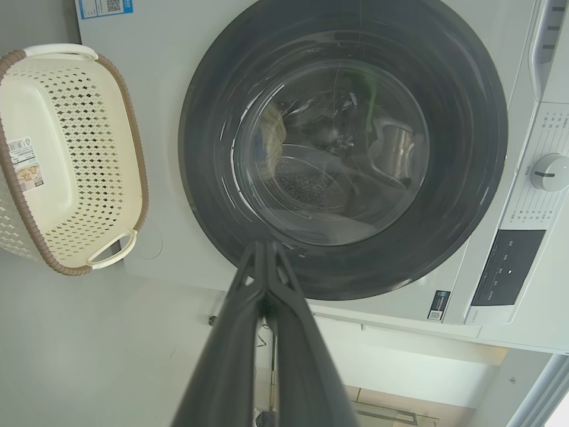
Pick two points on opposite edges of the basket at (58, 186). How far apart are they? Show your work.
Real size ~ 28.3 cm
Opposite edges: (12, 52), (88, 272)
Size in the image = sqrt((88 - 12)**2 + (272 - 52)**2) = 233 px
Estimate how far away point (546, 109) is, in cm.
39.3
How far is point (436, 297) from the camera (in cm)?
51.0
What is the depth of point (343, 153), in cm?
48.6
